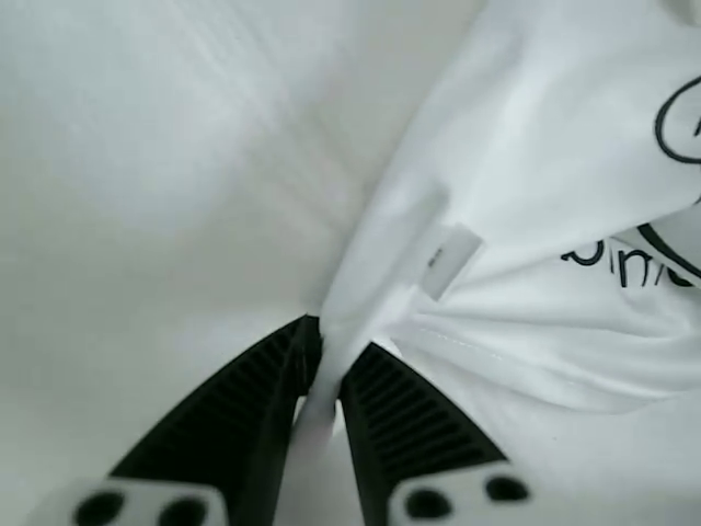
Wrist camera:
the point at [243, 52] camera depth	0.149 metres
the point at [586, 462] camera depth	0.213 metres
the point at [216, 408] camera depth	0.098 metres
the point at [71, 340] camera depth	0.192 metres
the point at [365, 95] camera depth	0.154 metres
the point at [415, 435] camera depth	0.092 metres
